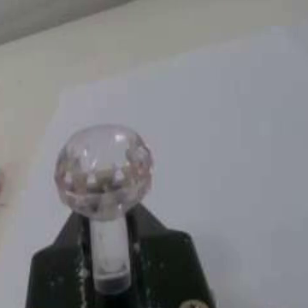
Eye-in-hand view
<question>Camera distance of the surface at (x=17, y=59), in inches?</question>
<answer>19.2</answer>
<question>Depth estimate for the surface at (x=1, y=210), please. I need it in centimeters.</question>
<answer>24.2</answer>
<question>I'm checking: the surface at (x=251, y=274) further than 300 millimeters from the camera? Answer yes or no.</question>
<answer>No.</answer>
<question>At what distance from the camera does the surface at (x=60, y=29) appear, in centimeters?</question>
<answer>53.8</answer>
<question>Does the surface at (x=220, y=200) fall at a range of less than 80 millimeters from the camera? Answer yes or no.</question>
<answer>No.</answer>
